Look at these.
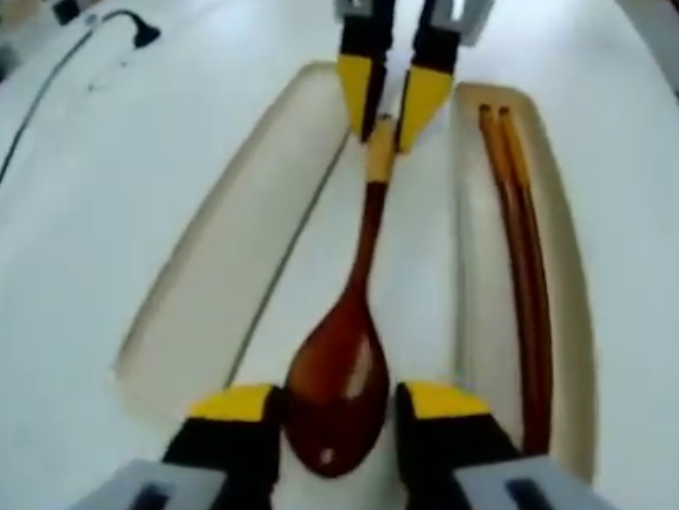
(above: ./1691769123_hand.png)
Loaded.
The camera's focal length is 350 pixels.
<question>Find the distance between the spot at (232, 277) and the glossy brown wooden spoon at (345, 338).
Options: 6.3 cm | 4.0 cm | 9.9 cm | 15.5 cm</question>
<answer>6.3 cm</answer>
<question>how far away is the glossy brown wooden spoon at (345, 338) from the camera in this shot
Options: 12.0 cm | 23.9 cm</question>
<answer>12.0 cm</answer>
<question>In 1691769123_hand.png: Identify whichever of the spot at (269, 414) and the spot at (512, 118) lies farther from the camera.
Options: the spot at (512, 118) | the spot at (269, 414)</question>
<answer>the spot at (512, 118)</answer>
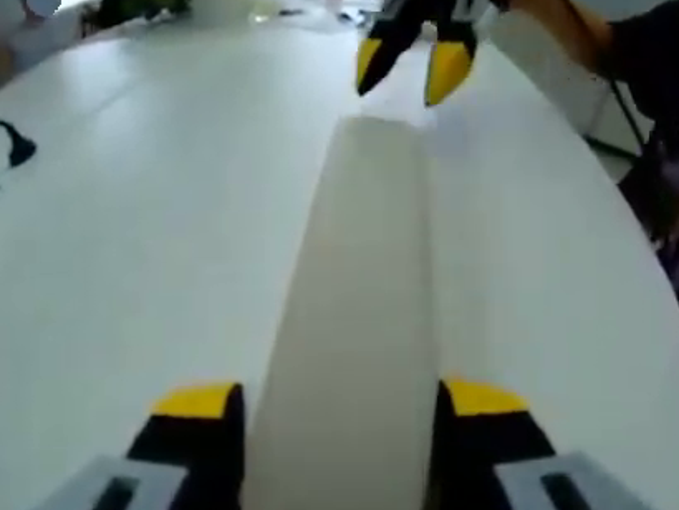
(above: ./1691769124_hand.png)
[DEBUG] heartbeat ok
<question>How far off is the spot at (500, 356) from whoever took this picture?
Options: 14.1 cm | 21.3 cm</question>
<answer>14.1 cm</answer>
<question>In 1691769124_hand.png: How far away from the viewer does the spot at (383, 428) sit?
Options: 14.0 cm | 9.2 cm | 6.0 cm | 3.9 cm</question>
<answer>9.2 cm</answer>
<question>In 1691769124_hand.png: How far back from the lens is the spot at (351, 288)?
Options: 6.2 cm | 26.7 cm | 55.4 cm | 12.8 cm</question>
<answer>12.8 cm</answer>
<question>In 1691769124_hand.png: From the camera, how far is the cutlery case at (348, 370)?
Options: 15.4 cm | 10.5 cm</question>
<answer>10.5 cm</answer>
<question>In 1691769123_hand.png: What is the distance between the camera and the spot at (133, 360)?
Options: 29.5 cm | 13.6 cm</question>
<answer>13.6 cm</answer>
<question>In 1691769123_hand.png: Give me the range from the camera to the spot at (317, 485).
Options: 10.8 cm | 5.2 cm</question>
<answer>10.8 cm</answer>
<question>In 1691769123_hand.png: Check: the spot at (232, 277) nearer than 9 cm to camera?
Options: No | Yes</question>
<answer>No</answer>
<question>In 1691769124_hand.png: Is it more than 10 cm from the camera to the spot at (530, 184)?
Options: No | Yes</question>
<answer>Yes</answer>
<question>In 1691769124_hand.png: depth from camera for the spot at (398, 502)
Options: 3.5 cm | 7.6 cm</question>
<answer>7.6 cm</answer>
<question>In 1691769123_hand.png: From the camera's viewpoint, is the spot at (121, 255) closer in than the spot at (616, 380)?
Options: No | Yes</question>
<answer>No</answer>
